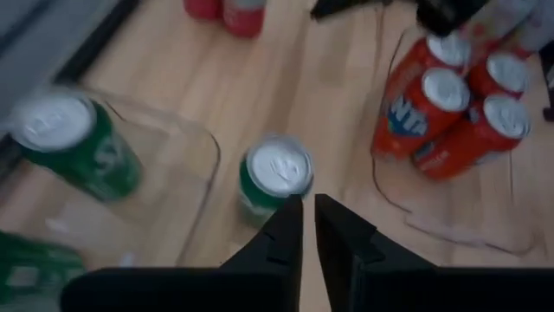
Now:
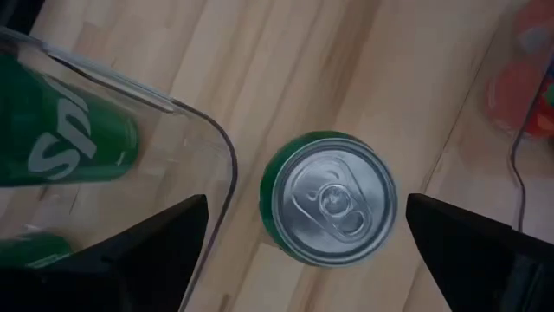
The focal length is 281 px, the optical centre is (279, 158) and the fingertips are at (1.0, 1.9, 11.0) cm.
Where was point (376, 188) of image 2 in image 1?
[302, 162]
